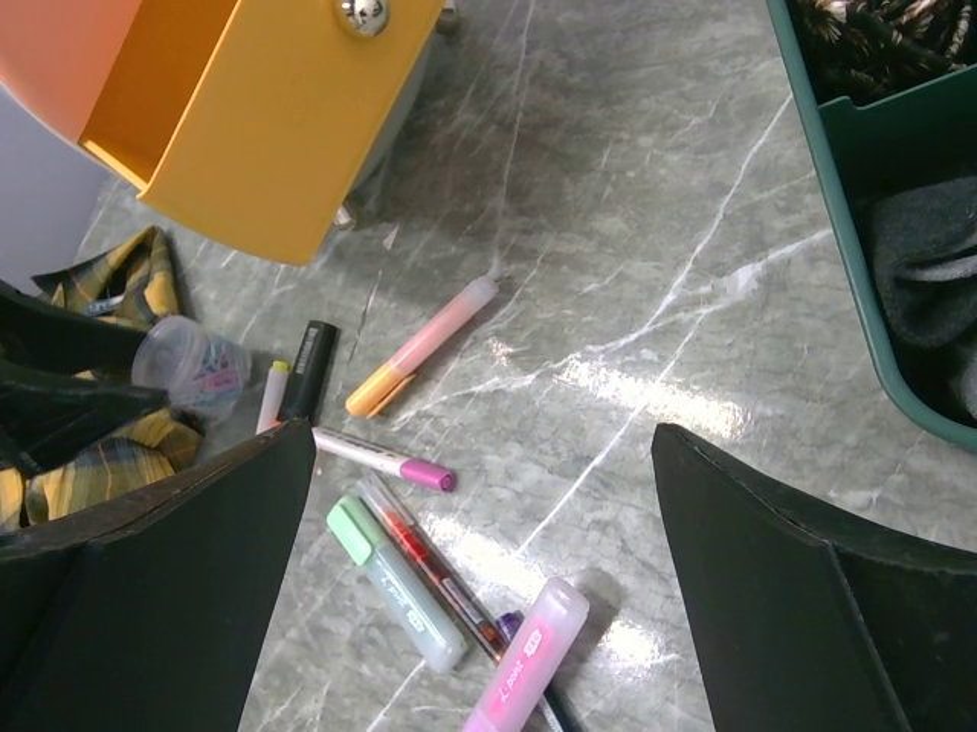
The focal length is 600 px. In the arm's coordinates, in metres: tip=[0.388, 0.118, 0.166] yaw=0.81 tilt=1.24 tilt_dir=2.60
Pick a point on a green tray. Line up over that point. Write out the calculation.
Green tray: at (887, 145)
Where the gripper would land: (674, 486)
Gap right in the picture ≈ 0.102 m
Gap up in the picture ≈ 0.112 m
Picture right, in the arm's axes = (cos(yaw), sin(yaw)) = (cos(0.81), sin(0.81)) = (0.689, 0.724)
Picture up, in the arm's axes = (-sin(yaw), cos(yaw)) = (-0.724, 0.689)
Move = gap right × picture right + gap up × picture up = 0.102 × (0.689, 0.724) + 0.112 × (-0.724, 0.689) = (-0.011, 0.151) m
Target = tip + move = (0.388, 0.118) + (-0.011, 0.151) = (0.377, 0.269) m
Distance to move = √((-0.011)² + 0.151²) = 0.151 m
Lined up before the move (within 0.02 m)? 0.151 ≥ 0.02, so no
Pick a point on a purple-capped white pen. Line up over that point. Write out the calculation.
Purple-capped white pen: at (425, 473)
Where the gripper would land: (674, 486)
Gap right in the picture ≈ -0.137 m
Gap up in the picture ≈ 0.013 m
Picture right, in the arm's axes = (cos(yaw), sin(yaw)) = (cos(0.81), sin(0.81)) = (0.689, 0.724)
Picture up, in the arm's axes = (-sin(yaw), cos(yaw)) = (-0.724, 0.689)
Move = gap right × picture right + gap up × picture up = -0.137 × (0.689, 0.724) + 0.013 × (-0.724, 0.689) = (-0.104, -0.090) m
Target = tip + move = (0.388, 0.118) + (-0.104, -0.090) = (0.284, 0.028) m
Distance to move = √((-0.104)² + (-0.090)²) = 0.138 m
Lined up before the move (within 0.02 m)? 0.138 ≥ 0.02, so no
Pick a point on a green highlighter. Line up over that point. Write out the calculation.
Green highlighter: at (419, 613)
Where the gripper would land: (674, 486)
Gap right in the picture ≈ -0.136 m
Gap up in the picture ≈ -0.060 m
Picture right, in the arm's axes = (cos(yaw), sin(yaw)) = (cos(0.81), sin(0.81)) = (0.689, 0.724)
Picture up, in the arm's axes = (-sin(yaw), cos(yaw)) = (-0.724, 0.689)
Move = gap right × picture right + gap up × picture up = -0.136 × (0.689, 0.724) + (-0.060) × (-0.724, 0.689) = (-0.050, -0.140) m
Target = tip + move = (0.388, 0.118) + (-0.050, -0.140) = (0.338, -0.022) m
Distance to move = √((-0.050)² + (-0.140)²) = 0.149 m
Lined up before the move (within 0.02 m)? 0.149 ≥ 0.02, so no
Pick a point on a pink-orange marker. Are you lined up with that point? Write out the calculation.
Pink-orange marker: at (394, 374)
Where the gripper would land: (674, 486)
Gap right in the picture ≈ -0.152 m
Gap up in the picture ≈ 0.070 m
Picture right, in the arm's axes = (cos(yaw), sin(yaw)) = (cos(0.81), sin(0.81)) = (0.689, 0.724)
Picture up, in the arm's axes = (-sin(yaw), cos(yaw)) = (-0.724, 0.689)
Move = gap right × picture right + gap up × picture up = -0.152 × (0.689, 0.724) + 0.070 × (-0.724, 0.689) = (-0.155, -0.062) m
Target = tip + move = (0.388, 0.118) + (-0.155, -0.062) = (0.233, 0.056) m
Distance to move = √((-0.155)² + (-0.062)²) = 0.167 m
Lined up (within 0.02 m)? 0.167 ≥ 0.02, so no
